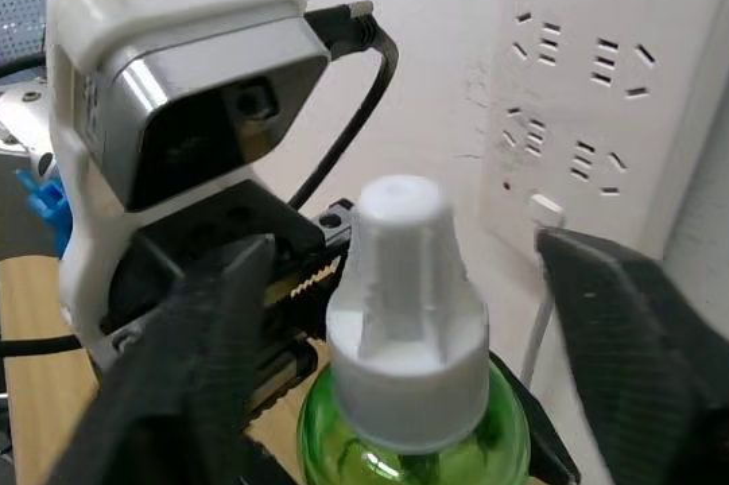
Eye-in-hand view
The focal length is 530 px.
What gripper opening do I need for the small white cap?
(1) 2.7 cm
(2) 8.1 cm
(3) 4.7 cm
1

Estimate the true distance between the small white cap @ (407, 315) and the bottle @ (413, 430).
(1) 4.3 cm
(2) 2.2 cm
2

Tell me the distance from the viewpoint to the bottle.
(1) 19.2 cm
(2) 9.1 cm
2

